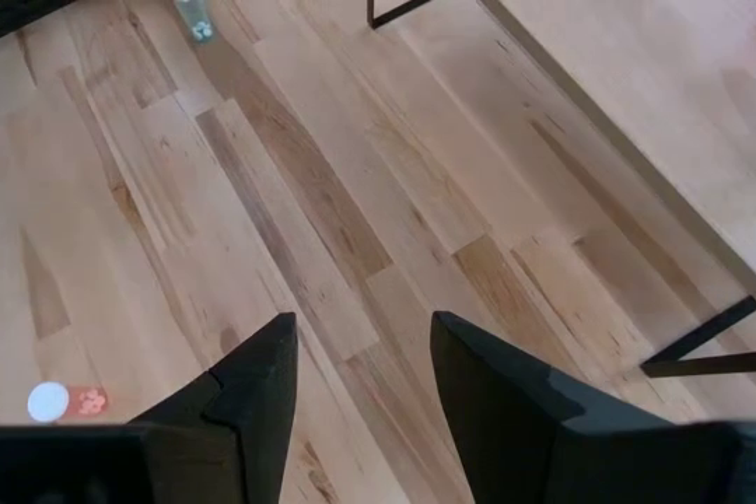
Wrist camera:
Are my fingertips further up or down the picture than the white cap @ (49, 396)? up
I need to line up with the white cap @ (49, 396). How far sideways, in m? 0.205 m to the left
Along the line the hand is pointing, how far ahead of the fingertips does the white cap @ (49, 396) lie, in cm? 16.1 cm
